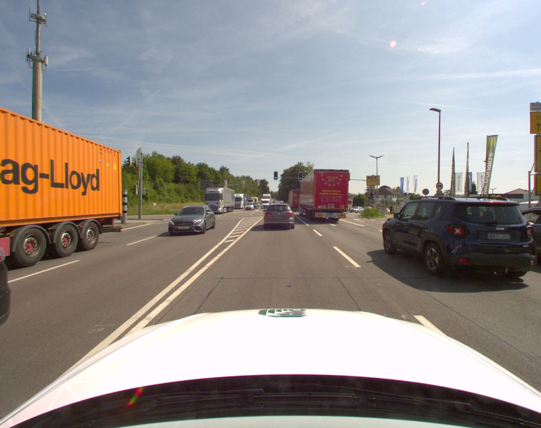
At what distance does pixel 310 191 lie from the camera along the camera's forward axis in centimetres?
2406

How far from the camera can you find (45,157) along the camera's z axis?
27.9 feet

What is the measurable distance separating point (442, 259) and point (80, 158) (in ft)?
37.0

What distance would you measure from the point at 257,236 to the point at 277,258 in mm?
5219

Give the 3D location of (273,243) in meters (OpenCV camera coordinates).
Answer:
(0.13, 1.08, 10.87)

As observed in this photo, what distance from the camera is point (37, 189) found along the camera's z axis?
819cm

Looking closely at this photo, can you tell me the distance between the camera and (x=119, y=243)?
12506 mm

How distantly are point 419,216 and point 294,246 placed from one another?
14.3ft

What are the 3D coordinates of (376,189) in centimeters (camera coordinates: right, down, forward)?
(1558, -360, 4154)

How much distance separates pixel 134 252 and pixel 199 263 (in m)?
3.74

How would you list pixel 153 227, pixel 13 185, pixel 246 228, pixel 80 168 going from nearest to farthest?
pixel 13 185 < pixel 80 168 < pixel 246 228 < pixel 153 227

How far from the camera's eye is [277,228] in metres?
16.7

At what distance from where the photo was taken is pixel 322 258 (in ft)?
25.6

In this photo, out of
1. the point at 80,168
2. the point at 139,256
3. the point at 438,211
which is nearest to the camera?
the point at 438,211

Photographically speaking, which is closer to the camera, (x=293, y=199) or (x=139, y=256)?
(x=139, y=256)

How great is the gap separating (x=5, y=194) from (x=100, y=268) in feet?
9.36

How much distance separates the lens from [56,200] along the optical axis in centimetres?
899

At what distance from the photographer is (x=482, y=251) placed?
498cm

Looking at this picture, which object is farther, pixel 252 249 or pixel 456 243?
pixel 252 249

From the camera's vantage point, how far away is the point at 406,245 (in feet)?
23.3

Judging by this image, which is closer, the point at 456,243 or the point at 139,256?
the point at 456,243

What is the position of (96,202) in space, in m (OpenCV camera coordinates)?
(-6.61, -0.43, 11.16)

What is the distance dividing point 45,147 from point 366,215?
29589 millimetres
